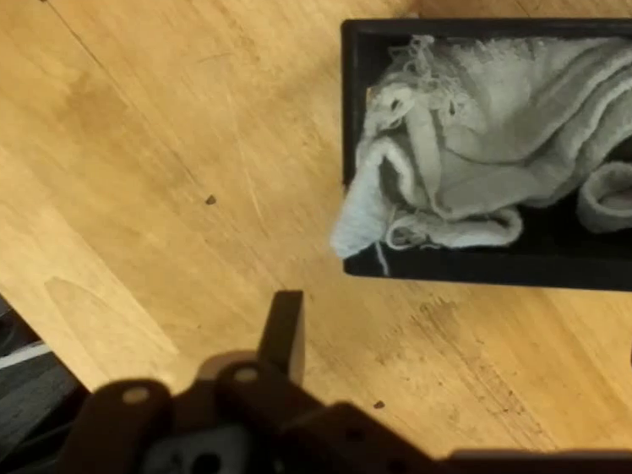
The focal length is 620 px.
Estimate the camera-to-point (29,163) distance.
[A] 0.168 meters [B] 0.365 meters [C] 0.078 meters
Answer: B
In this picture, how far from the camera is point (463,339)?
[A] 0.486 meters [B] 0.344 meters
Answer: B
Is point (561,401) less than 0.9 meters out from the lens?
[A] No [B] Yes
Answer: B
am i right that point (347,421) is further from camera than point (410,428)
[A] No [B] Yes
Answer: A
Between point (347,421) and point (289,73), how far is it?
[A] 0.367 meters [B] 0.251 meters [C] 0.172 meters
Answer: B
